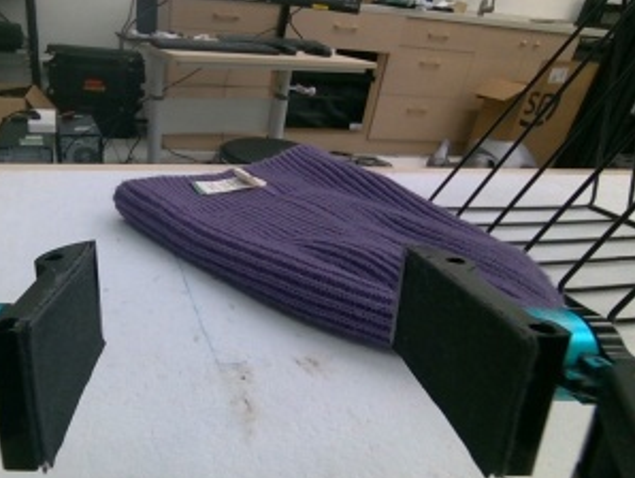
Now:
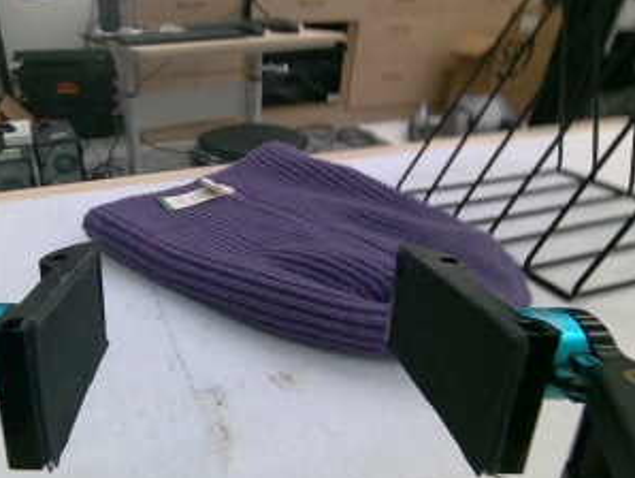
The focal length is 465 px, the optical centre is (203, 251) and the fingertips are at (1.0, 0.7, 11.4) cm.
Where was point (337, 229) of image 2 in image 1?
[370, 230]
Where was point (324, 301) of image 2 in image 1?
[359, 291]
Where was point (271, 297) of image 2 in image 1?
[304, 281]
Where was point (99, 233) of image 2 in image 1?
[129, 205]
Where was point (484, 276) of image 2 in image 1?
[520, 289]
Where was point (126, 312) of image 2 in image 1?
[151, 283]
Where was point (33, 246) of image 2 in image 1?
[60, 212]
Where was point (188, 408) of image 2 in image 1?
[212, 379]
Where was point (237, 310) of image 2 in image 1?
[266, 292]
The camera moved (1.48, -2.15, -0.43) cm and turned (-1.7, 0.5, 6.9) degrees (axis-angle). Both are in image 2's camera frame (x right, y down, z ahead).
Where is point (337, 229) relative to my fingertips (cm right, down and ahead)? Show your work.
Same point in image 1: (370, 230)
Lens distortion: small
Without the rotation = (370, 230) rotated by (1.7, -0.5, -6.9) degrees = (361, 197)
Disparity in y = 197 - 229 = -32 px
Pixels from centre = 197 - 251 = -54 px
Depth = (focal length * move down - pixels from centre * move ahead) / disparity = (465 * (-2.15) - (-54) * (-0.43)) / (-32) = (-999.75 - 23.22) / (-32) = -1022.97 / (-32) = 32.0 cm
Right of the camera = (x - centre x) * depth / focal length = (337 - 203) * 32.0 / 465 = 9.2 cm
Down from the camera = (y - centre y) * depth / focal length = (229 - 251) * 32.0 / 465 = -1.5 cm
Offset = (right, down, depth) - fingertips = (9.2, -1.5, 32.0) - (1.0, 0.7, 11.4) = (8.2, -2.2, 20.6) cm
Between the fingers? no
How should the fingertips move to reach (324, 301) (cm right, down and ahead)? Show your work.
Same point in image 1: (359, 291)
Lens distortion: small
Without the rotation = (359, 291) rotated by (1.7, -0.5, -6.9) degrees = (357, 258)
Disparity in y = 258 - 301 = -43 px
Pixels from centre = 258 - 251 = 7 px
Depth = (focal length * move down - pixels from centre * move ahead) / disparity = (465 * (-2.15) - 7 * (-0.43)) / (-43) = (-999.75 - (-3.01)) / (-43) = -996.74 / (-43) = 23.2 cm
Right of the camera = (x - centre x) * depth / focal length = (324 - 203) * 23.2 / 465 = 6.0 cm
Down from the camera = (y - centre y) * depth / focal length = (301 - 251) * 23.2 / 465 = 2.5 cm
Offset = (right, down, depth) - fingertips = (6.0, 2.5, 23.2) - (1.0, 0.7, 11.4) = (5.0, 1.8, 11.8) cm
Between the fingers? no
